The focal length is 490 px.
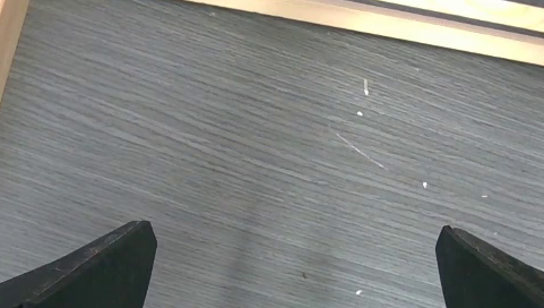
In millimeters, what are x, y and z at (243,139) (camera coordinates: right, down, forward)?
(-15, -8, 275)

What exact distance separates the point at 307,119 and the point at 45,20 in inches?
6.18

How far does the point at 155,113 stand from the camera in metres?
0.275

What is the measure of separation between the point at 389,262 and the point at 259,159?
0.299 feet

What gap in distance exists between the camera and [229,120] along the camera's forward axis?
278 mm

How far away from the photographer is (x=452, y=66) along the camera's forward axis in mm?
302

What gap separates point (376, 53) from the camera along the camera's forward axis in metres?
0.299

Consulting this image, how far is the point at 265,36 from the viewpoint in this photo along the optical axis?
295 mm

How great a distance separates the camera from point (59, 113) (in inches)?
10.63

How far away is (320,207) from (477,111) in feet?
0.384

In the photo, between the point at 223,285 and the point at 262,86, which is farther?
the point at 262,86

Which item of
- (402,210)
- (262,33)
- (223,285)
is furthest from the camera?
(262,33)

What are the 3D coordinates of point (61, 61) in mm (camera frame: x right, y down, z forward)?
(-116, -51, 279)

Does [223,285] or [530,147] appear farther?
[530,147]

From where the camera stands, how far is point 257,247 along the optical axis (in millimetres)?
258

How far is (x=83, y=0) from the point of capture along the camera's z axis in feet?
0.954

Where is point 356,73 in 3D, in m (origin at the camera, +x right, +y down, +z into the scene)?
(0.051, -0.048, 0.294)

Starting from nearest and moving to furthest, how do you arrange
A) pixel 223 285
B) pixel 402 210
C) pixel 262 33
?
pixel 223 285 → pixel 402 210 → pixel 262 33

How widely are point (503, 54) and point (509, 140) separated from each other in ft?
0.174

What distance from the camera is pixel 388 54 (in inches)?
11.80

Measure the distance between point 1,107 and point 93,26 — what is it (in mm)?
66

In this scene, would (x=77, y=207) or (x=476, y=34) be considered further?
(x=476, y=34)

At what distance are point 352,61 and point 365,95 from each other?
2.3 centimetres
